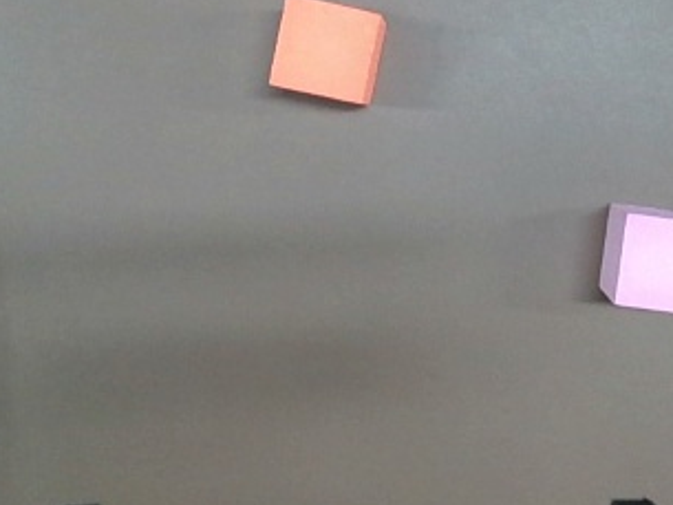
Rejecting the object shown higher in the frame, which of the orange block at [329, 51] or the pink block at [658, 259] would be chosen?
=> the pink block
If I nudge the orange block at [329, 51] closer to the pink block at [658, 259], which way does it travel in the photo, left or right?
=> right
If you rotated this photo by 180 degrees, would the pink block at [658, 259] be the higher of the two, compared with the orange block at [329, 51]?
=> yes
From the camera's view, is the claim 'the orange block at [329, 51] is not left of the pink block at [658, 259]' mistaken?
=> yes
